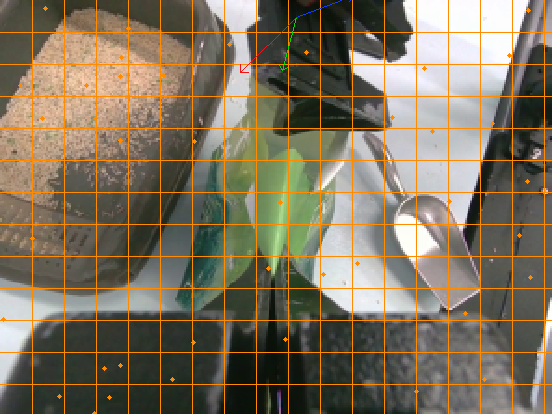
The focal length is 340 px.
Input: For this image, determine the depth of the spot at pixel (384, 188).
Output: About 448 millimeters.
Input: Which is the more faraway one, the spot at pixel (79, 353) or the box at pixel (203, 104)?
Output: The box at pixel (203, 104).
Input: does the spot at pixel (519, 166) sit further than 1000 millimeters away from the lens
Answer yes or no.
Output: No.
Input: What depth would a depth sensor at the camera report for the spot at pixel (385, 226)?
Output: About 437 millimeters.
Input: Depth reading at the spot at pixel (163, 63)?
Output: About 444 millimeters.
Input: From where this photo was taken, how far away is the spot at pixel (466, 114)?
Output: About 485 millimeters.
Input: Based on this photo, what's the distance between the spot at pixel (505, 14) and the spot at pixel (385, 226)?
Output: About 409 millimeters.
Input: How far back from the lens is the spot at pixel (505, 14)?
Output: About 530 millimeters.
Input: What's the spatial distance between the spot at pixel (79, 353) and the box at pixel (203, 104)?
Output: About 356 millimeters.
